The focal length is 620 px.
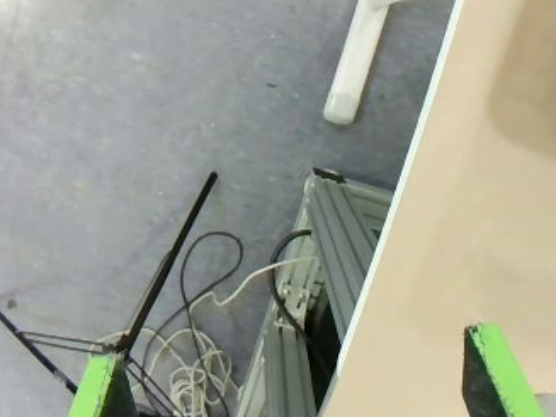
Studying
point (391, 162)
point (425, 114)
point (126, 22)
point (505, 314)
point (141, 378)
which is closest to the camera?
point (425, 114)

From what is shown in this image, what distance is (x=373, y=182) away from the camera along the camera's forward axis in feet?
4.11

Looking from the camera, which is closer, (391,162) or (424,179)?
(424,179)

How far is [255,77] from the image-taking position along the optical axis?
1177 millimetres

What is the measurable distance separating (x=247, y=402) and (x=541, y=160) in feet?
3.30

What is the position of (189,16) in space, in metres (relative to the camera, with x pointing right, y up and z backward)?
(-0.173, 0.368, -1.138)

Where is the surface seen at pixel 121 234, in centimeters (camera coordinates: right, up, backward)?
(-32.7, -5.5, -125.8)

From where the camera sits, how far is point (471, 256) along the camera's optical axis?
35.7 cm

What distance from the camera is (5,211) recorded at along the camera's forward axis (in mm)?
1236

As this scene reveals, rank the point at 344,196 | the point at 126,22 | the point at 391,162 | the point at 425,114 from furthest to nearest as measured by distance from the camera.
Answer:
1. the point at 391,162
2. the point at 126,22
3. the point at 344,196
4. the point at 425,114

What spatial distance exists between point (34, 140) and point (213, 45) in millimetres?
418

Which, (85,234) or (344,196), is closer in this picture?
(344,196)

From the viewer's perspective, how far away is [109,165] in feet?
3.99

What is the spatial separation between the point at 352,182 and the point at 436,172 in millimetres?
836

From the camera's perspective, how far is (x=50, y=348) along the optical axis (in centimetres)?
133.1

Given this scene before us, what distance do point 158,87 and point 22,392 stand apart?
2.659ft

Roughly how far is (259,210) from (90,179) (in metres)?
0.35

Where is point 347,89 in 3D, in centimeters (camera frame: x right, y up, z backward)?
(13.4, 23.0, -116.8)

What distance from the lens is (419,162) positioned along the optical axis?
0.34 metres

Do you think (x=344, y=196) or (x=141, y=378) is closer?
(x=344, y=196)

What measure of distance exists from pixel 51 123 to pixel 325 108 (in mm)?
556

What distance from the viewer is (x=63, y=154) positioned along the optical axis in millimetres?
1205

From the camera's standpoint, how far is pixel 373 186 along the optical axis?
1209mm
